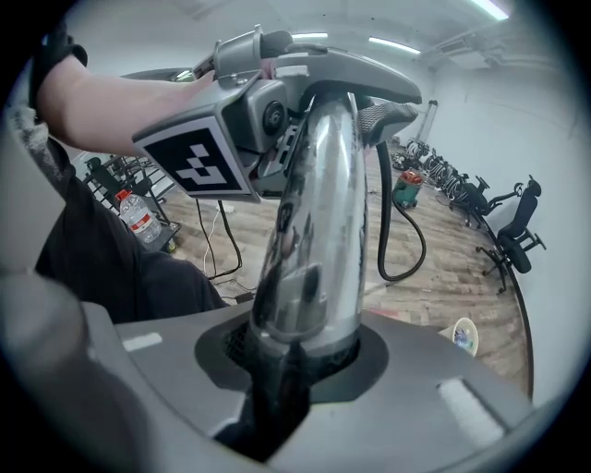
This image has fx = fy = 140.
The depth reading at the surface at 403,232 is 1182 millimeters.
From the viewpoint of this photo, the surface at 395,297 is 787 millimeters away.
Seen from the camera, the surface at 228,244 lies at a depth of 1117 millimeters.
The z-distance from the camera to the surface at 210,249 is 1078 millimeters.
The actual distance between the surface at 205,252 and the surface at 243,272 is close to 406 millimeters.
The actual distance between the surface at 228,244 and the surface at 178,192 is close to 1540 millimeters.
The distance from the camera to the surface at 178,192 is 1746 millimeters.
